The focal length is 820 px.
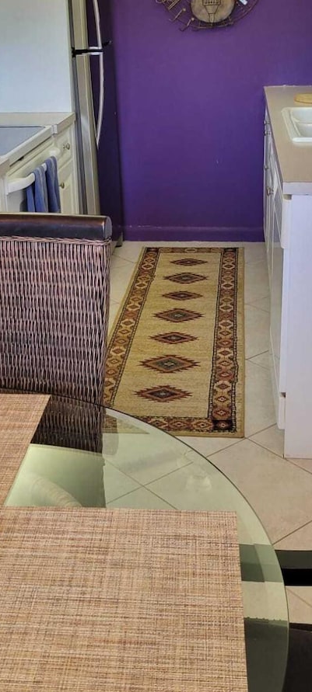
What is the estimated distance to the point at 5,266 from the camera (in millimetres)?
1727

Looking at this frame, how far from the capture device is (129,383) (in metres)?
3.21

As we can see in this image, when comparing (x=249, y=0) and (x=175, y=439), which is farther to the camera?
(x=249, y=0)

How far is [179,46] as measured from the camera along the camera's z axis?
453 centimetres

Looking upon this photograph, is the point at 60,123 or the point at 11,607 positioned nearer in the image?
the point at 11,607

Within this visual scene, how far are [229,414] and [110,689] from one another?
2.06m

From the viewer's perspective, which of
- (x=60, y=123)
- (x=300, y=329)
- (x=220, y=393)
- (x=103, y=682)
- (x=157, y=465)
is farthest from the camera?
(x=60, y=123)

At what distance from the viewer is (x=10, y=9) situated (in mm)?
3779

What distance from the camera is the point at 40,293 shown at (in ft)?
5.65

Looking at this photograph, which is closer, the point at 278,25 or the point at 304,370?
the point at 304,370

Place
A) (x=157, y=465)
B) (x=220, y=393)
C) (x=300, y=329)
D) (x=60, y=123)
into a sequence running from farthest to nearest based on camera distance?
(x=60, y=123) > (x=220, y=393) > (x=300, y=329) > (x=157, y=465)

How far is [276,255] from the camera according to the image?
293 centimetres

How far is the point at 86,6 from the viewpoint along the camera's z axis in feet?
12.6

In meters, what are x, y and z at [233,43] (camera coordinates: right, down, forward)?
(0.44, -1.71, 4.48)

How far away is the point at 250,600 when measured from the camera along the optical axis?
3.49ft

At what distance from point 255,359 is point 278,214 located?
2.42 feet

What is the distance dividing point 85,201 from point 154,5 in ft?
4.10

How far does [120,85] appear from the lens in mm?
4655

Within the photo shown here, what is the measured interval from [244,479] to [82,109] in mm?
2232

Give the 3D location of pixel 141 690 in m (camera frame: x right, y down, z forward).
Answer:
(-0.01, 0.36, 0.90)

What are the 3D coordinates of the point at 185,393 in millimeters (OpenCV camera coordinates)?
(112, 176, 3116)

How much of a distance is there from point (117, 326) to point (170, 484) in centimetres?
242

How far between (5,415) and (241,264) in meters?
3.21
